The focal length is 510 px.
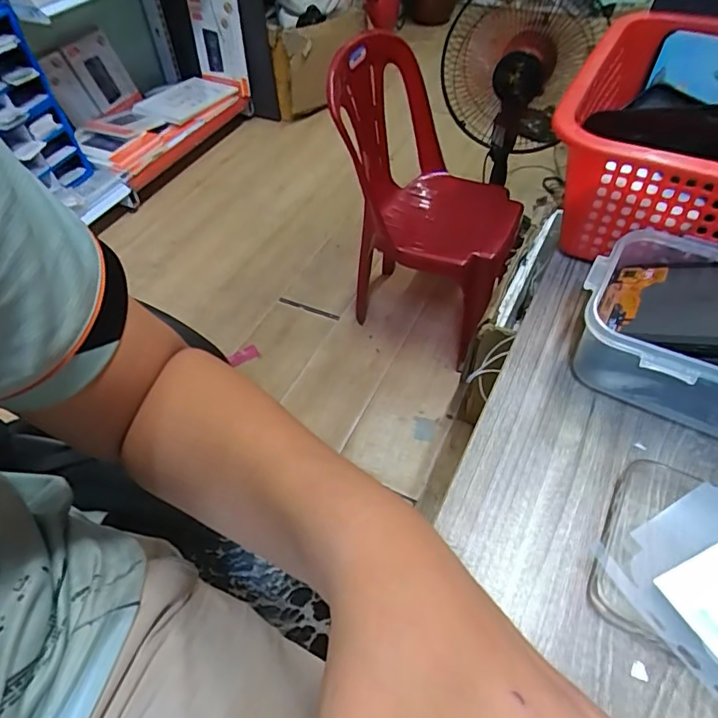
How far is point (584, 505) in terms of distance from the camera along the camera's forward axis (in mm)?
245

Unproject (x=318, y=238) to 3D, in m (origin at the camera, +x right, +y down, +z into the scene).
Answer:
(-0.124, -0.372, 1.589)

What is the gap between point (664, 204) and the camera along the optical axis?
283 millimetres

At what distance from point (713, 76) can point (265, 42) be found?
6.239ft

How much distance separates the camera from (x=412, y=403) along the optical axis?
120.3 cm

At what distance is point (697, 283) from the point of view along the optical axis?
26.7 cm

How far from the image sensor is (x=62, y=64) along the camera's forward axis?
171.6 centimetres

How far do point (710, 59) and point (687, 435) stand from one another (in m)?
0.284

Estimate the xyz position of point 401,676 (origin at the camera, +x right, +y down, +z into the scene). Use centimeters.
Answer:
(1.2, 9.4, 15.1)

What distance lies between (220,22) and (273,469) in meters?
2.129

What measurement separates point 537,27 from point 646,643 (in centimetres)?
109.5

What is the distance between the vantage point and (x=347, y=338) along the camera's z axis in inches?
51.43

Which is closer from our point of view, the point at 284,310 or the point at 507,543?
the point at 507,543

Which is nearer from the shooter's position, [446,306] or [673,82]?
[673,82]

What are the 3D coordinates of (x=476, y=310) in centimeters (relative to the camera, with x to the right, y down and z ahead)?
(28.1, -11.5, 122.1)

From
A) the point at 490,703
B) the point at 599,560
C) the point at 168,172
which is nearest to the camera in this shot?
the point at 490,703

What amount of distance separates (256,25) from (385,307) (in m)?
1.256

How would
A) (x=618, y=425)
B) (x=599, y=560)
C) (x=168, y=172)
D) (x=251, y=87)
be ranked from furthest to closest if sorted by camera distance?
(x=251, y=87) → (x=168, y=172) → (x=618, y=425) → (x=599, y=560)

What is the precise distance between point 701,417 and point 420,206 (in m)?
1.002

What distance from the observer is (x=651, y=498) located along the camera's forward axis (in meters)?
0.246

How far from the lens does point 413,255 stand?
3.436ft

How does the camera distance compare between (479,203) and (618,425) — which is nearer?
(618,425)

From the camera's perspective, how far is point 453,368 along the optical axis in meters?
1.226
